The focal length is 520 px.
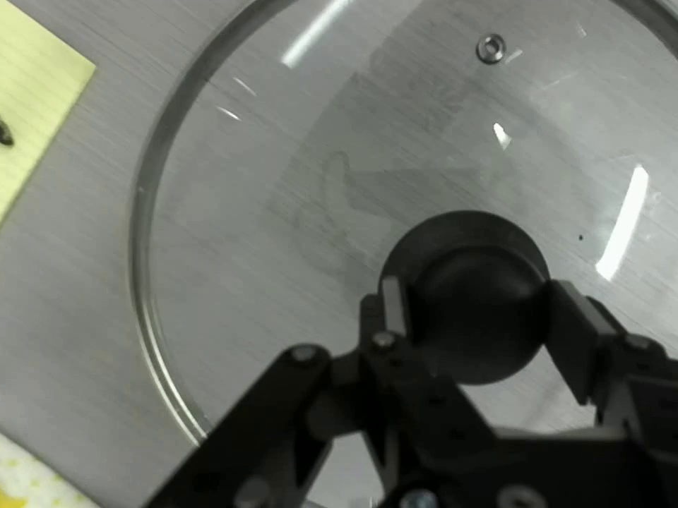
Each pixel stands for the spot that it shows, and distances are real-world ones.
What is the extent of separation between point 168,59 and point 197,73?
0.479 feet

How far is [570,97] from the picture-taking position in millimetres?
300

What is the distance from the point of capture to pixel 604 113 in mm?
301

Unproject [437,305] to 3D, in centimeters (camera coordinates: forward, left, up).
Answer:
(15.8, -3.0, -1.6)

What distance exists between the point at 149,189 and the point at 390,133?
155 millimetres

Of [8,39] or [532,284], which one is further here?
[8,39]

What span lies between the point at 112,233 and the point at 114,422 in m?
0.13

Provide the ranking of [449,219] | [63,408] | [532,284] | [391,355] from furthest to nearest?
[63,408]
[449,219]
[532,284]
[391,355]

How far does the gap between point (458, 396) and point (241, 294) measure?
266 millimetres

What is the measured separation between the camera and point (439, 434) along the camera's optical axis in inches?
3.46

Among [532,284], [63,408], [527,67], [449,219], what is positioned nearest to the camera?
[532,284]

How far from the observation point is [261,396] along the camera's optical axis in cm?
10.7

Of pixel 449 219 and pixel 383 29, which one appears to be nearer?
pixel 449 219

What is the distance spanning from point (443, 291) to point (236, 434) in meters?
0.08

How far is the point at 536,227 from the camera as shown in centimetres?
31.1

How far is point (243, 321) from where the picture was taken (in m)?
0.35

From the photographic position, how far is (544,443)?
0.09 meters

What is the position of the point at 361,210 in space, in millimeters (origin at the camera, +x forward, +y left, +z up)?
(329, -15, 28)

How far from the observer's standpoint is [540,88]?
0.30 meters

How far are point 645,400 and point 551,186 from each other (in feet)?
0.78

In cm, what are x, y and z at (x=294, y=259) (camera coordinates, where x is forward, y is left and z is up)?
(34.2, 2.8, -0.4)

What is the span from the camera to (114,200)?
349 millimetres

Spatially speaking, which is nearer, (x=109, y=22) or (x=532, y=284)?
(x=532, y=284)
